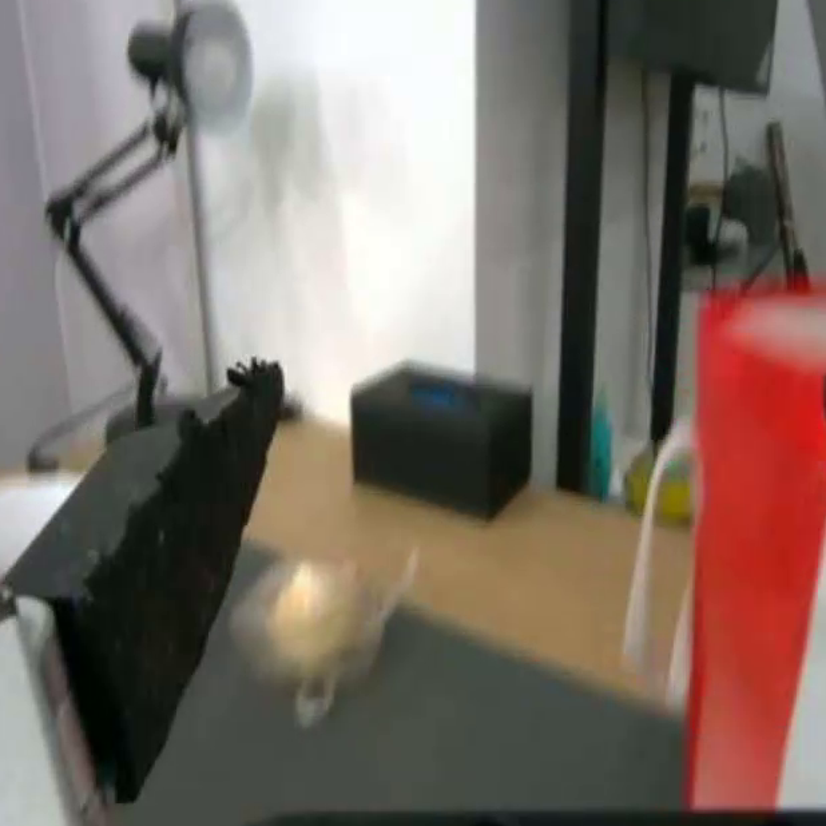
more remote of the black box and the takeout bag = black box
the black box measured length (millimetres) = 233
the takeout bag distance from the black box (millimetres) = 576
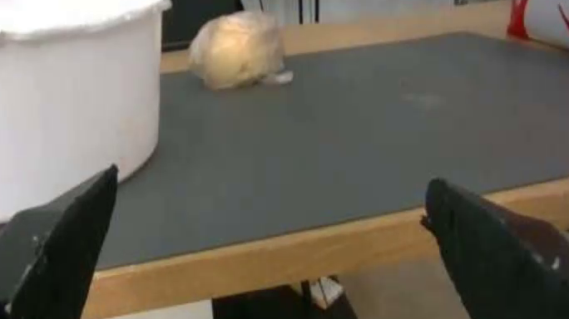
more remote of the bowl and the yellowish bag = yellowish bag
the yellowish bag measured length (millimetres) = 118
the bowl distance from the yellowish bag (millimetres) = 276
